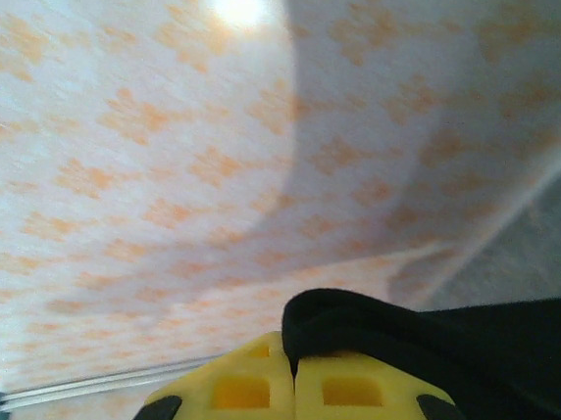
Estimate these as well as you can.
Q1. the depth at the spot at x=192, y=308 (centimeters)?
A1. The spot at x=192, y=308 sits about 68.0 cm away.

Q2. I'm wondering how far the spot at x=305, y=257 is from the spot at x=462, y=56. In centimeters, please.
A2. ~36.0 cm

Q3. Is the spot at x=270, y=190 at a shallower depth than the spot at x=462, y=56? True or false?
A3. false

Q4. Tell me the distance between the camera and the spot at x=225, y=264. In centimeters, please.
A4. Maybe 56.2 cm.

